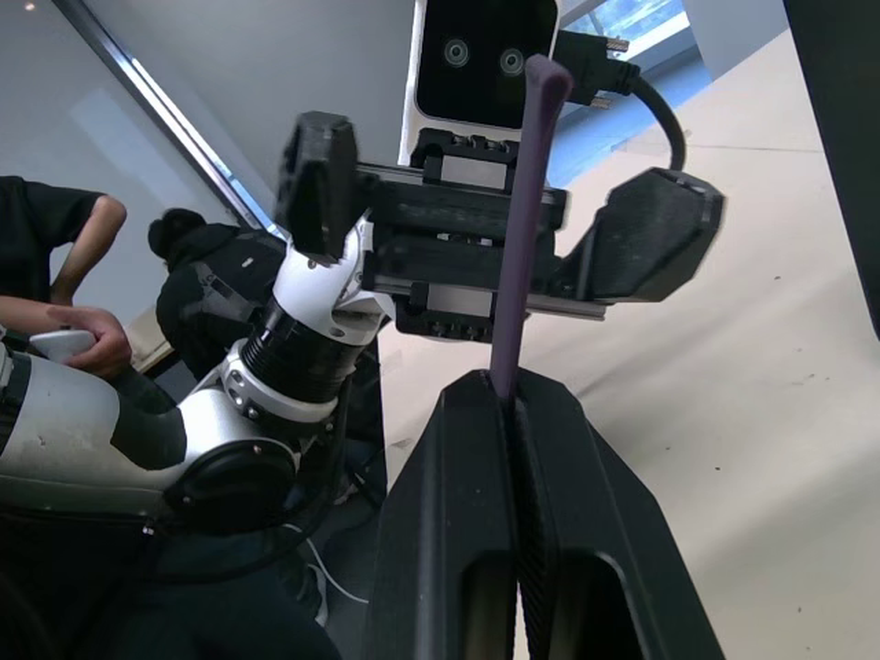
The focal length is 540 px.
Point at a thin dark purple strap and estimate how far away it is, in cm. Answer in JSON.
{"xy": [547, 81], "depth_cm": 7.0}
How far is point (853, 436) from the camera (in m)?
0.212
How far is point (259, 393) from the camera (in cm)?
26.9
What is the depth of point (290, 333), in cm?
26.0
